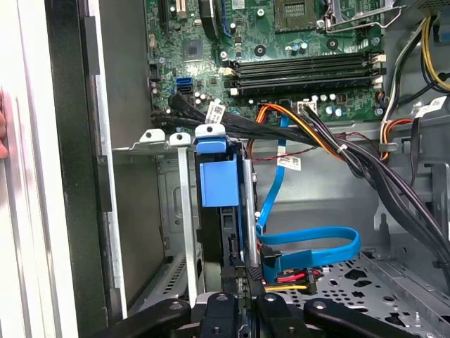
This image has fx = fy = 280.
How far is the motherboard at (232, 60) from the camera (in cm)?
28.6
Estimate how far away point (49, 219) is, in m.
0.341
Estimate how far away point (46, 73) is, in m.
0.332
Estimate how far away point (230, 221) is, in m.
0.170
